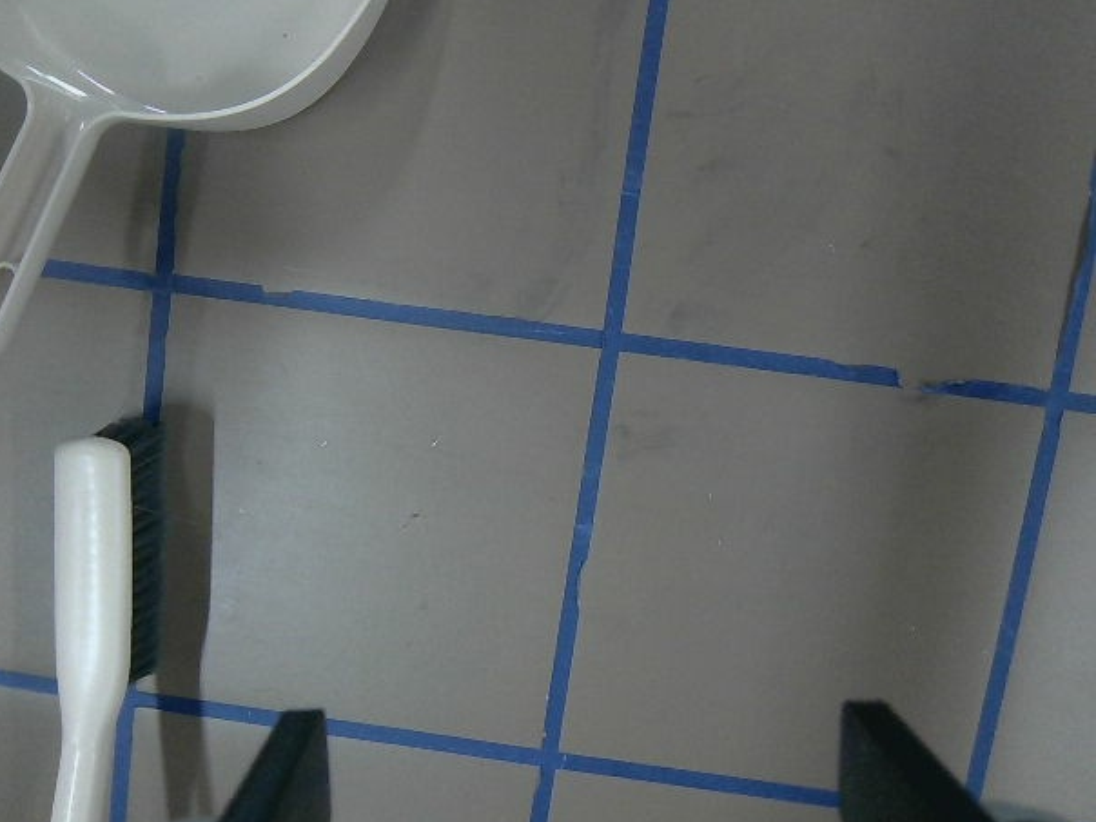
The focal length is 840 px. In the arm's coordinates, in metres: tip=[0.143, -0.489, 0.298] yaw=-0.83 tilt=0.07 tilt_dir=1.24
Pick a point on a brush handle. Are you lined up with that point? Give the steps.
Brush handle: pixel (93, 467)
Spot straight below the gripper: (563, 502)
Gap right in the picture ≈ -0.231 m
Gap up in the picture ≈ 0.029 m
Picture right, in the arm's axes = (cos(yaw), sin(yaw)) = (cos(-0.83), sin(-0.83)) = (0.675, -0.738)
Picture up, in the arm's axes = (-sin(yaw), cos(yaw)) = (0.738, 0.675)
Move = gap right * picture right + gap up * picture up = -0.231 * (0.675, -0.738) + 0.029 * (0.738, 0.675) = (-0.135, 0.190) m
Target = tip + move = (0.143, -0.489) + (-0.135, 0.190) = (0.008, -0.299) m
Distance to move = sqrt((-0.135)^2 + 0.190^2) = 0.233 m
Lined up (within 0.02 m)? 0.233 >= 0.02, so no
